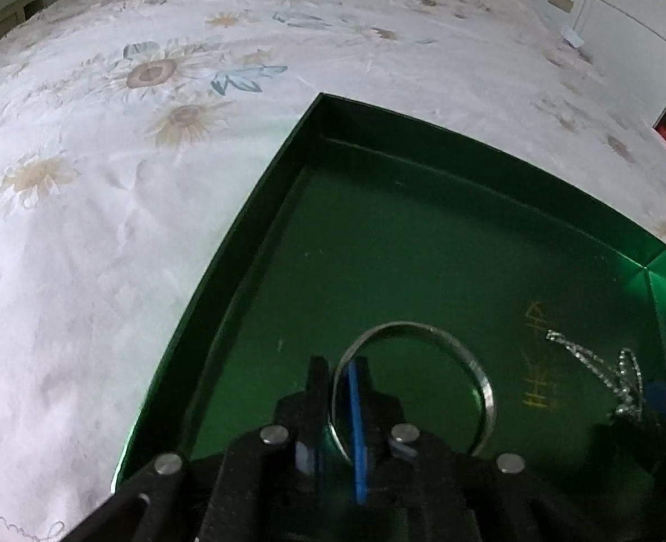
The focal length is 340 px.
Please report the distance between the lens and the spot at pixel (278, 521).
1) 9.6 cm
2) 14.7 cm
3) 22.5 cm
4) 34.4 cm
1)
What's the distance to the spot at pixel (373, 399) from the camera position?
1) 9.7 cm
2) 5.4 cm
1)
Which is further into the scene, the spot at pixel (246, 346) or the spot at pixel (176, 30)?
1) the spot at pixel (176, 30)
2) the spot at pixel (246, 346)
1)
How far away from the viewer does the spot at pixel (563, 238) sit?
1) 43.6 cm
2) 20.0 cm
2)
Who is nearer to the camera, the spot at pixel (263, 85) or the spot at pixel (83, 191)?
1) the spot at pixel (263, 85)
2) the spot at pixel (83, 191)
2)
